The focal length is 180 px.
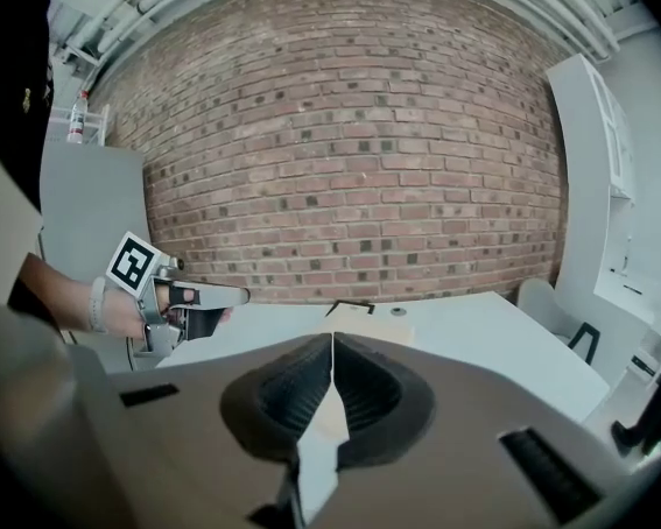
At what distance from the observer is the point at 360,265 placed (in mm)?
670

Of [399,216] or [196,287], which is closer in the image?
[196,287]

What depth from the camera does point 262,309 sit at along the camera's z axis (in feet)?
2.366

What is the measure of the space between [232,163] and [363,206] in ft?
1.751

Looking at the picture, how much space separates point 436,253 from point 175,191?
1.173 meters

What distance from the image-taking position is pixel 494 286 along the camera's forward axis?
0.661m

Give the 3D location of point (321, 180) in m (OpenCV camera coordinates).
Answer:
(-0.034, -0.298, 0.577)

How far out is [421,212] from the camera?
1.934 feet

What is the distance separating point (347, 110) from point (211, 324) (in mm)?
726

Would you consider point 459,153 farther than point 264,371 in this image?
Yes

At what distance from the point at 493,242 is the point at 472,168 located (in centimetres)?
33.6

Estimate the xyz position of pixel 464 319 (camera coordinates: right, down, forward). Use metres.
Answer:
(0.465, 0.202, 0.519)

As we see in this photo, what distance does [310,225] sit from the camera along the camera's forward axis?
633 millimetres

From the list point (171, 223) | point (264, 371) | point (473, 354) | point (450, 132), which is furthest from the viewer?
point (171, 223)

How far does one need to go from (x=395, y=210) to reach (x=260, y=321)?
65.9 cm

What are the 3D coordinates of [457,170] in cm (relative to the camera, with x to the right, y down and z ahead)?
(48.5, -34.7, 52.5)

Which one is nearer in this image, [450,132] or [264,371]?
[264,371]

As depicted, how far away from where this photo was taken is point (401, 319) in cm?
58.3

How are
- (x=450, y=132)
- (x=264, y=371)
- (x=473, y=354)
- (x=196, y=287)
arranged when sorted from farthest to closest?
(x=450, y=132), (x=473, y=354), (x=196, y=287), (x=264, y=371)

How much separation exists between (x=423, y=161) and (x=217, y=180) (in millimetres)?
803

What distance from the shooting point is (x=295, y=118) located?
0.505 metres

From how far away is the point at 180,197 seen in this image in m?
0.622

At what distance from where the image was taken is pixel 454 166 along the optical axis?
521 millimetres
